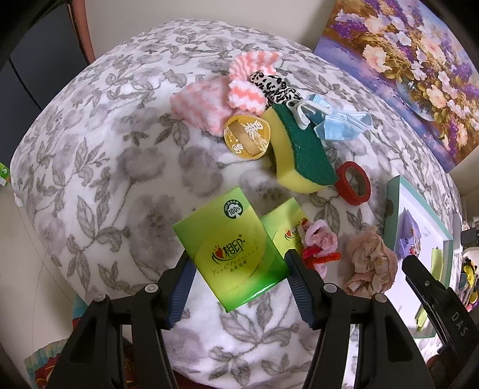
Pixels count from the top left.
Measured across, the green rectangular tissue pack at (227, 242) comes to 0.04 m.
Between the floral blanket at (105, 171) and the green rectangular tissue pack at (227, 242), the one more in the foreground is the green rectangular tissue pack.
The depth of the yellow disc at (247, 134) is 0.18 m.
